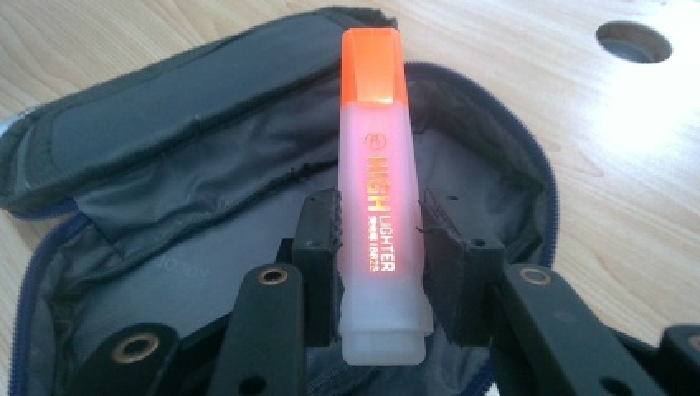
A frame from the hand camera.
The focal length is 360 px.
* **the highlighter @ (385, 327) physical width (inches):** 0.8
* **measured depth of the highlighter @ (385, 327) (inches):** 3.0
